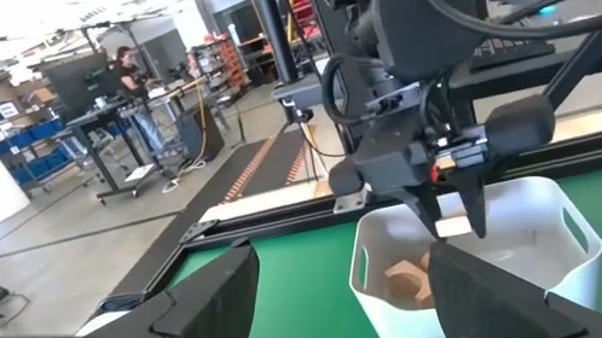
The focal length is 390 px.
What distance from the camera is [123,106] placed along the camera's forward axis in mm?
4557

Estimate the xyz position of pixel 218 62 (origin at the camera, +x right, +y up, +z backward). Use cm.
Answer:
(-111.8, 144.0, -538.9)

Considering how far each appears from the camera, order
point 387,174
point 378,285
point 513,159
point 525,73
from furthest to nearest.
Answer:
point 525,73
point 513,159
point 378,285
point 387,174

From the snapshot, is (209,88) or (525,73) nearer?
(525,73)

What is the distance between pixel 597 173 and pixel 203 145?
14.468ft

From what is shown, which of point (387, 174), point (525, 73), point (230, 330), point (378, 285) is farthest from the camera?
point (525, 73)

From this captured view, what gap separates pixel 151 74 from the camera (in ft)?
16.812

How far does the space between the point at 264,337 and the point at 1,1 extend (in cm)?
601.7

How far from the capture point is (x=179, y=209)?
3606 mm

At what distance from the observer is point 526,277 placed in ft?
1.238

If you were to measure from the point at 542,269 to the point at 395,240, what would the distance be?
0.150 metres

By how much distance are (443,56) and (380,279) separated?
0.254m

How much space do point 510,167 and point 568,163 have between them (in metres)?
0.072

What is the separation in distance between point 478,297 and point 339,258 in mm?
454

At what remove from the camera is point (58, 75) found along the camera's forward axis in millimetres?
4191

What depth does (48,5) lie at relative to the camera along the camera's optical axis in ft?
16.228

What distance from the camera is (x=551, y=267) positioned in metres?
0.376

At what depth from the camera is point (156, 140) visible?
4.851 m

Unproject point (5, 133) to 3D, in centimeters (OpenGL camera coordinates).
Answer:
(-381.1, 45.5, -510.4)

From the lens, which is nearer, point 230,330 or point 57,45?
point 230,330

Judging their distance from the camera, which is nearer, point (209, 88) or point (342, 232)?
point (342, 232)

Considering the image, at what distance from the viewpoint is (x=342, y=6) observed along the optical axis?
0.281 meters

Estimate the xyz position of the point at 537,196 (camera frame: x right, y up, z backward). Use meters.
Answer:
(0.244, -0.028, -0.395)
